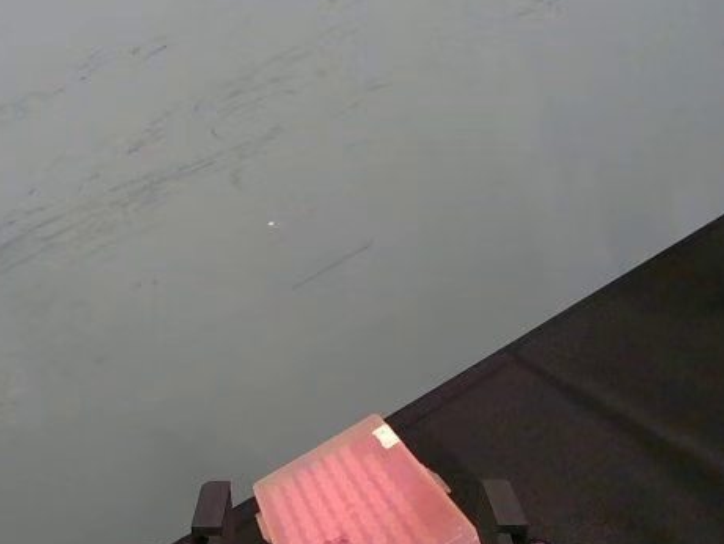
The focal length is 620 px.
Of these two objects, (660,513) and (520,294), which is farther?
(520,294)

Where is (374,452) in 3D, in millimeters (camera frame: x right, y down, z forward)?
(6, 91, 317)

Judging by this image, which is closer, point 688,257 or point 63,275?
point 688,257

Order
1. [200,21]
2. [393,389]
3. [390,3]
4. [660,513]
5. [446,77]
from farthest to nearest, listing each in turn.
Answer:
[393,389]
[446,77]
[390,3]
[200,21]
[660,513]

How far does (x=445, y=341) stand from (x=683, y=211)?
17.25 inches

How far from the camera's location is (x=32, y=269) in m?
0.633

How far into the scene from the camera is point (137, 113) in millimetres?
641

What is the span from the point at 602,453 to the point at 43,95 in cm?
59.0

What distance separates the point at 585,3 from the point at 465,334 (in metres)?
0.463

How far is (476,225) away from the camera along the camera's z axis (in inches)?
32.96

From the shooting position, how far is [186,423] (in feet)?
2.434

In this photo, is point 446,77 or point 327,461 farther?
point 446,77

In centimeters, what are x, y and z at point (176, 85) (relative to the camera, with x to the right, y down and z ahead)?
(-19.9, -20.0, 65.0)

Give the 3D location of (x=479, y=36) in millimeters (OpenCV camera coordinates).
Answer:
(145, -291, 772)

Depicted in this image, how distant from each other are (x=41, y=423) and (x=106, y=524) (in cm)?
15.6

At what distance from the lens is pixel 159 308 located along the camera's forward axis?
0.696 metres

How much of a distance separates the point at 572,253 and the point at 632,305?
491 millimetres

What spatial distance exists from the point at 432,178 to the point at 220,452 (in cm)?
43.7

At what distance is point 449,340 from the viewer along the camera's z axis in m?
0.866

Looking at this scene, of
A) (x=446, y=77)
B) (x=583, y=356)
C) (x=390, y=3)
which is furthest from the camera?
(x=446, y=77)

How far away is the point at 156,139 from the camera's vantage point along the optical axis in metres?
0.654

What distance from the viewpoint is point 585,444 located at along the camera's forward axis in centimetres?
34.7

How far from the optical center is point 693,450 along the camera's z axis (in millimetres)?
320
